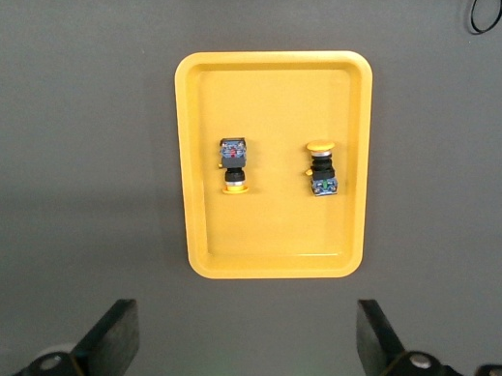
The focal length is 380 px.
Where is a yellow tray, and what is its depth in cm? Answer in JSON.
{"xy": [286, 100], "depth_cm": 53.1}
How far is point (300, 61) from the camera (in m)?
0.497
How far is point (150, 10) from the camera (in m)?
0.504
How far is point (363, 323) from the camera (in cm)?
13.8
